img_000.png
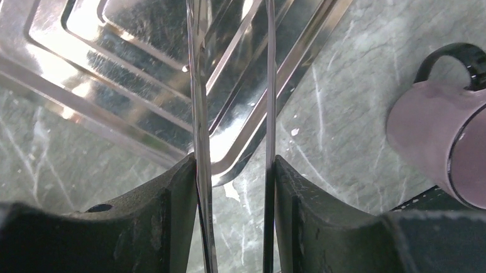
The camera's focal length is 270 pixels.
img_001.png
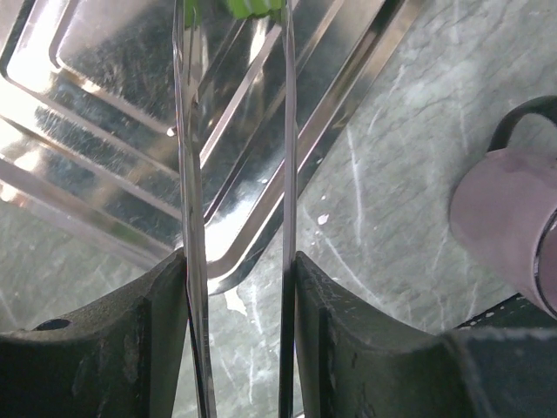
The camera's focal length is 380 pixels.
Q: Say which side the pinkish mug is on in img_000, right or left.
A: Right.
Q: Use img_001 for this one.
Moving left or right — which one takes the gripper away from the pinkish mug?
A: Left.
